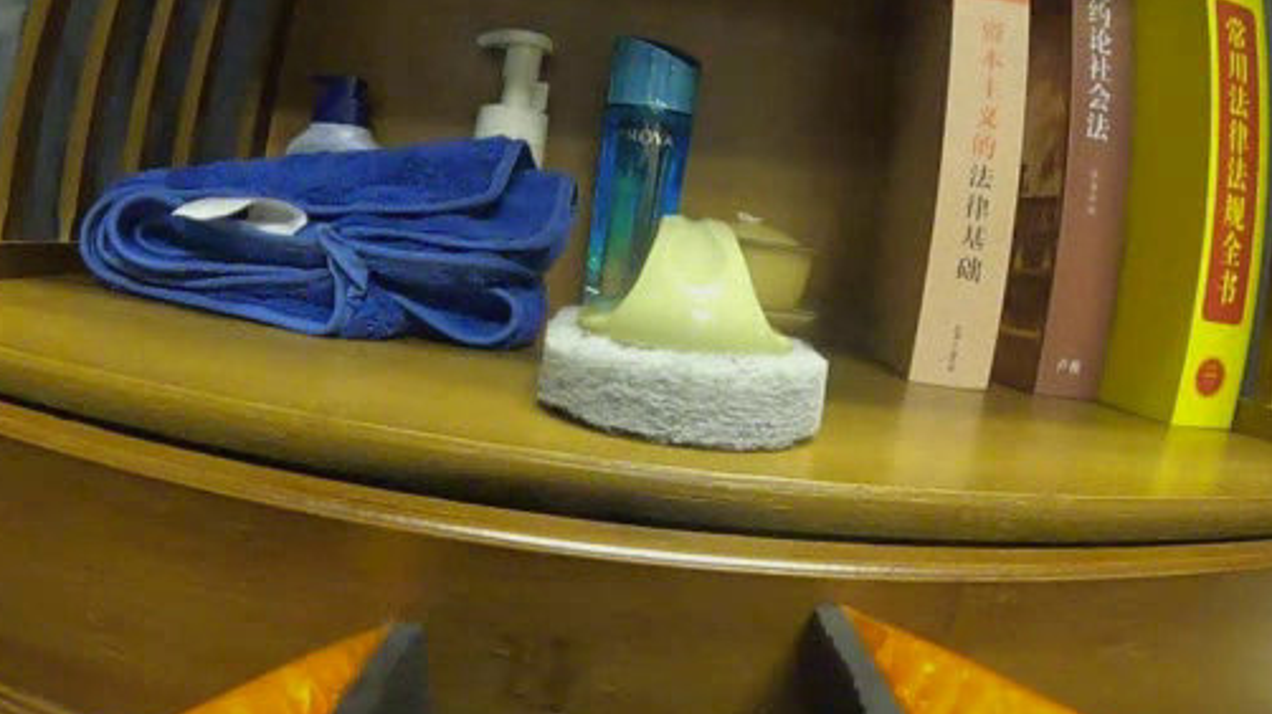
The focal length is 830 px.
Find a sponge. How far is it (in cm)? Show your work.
Pixel: (675, 396)
Edge pixels: (539, 363), (823, 405)
Apparent size = √((823 − 539)² + (405 − 363)²) = 287 px
True size ≈ 7.7 cm
Depth = focal length × true size / apparent size = 830 × 7.7 / 287 = 22.3 cm
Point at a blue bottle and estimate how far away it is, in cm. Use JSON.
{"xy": [652, 92], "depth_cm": 48.5}
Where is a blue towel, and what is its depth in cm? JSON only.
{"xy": [426, 244], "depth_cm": 30.9}
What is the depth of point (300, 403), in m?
0.193
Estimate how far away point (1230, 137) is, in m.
0.306
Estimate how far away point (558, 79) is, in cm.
55.5
